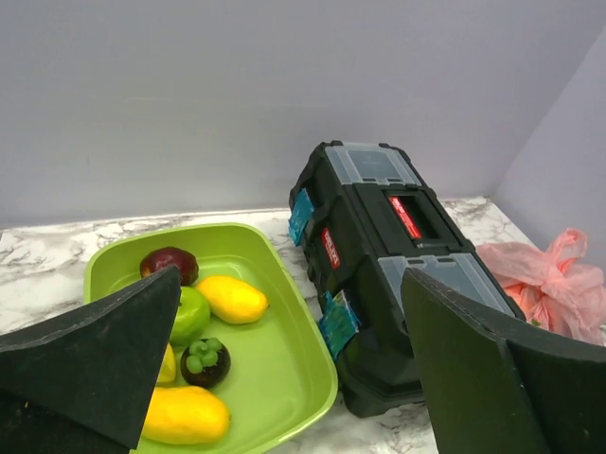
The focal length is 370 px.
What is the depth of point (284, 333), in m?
0.576
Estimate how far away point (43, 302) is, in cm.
55.1
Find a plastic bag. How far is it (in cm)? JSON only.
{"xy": [559, 292], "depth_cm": 59.8}
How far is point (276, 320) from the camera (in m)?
0.592
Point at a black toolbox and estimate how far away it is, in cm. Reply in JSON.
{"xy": [375, 222], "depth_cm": 50.4}
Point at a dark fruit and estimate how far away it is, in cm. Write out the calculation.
Pixel: (163, 257)
Opposite edges: (144, 259), (198, 270)
Apparent span = √((198 - 144)² + (270 - 259)²) = 55 px
True span ≈ 8.2 cm
Distance = focal length · true span / apparent span = 370 · 8.2 / 55 = 55.2 cm
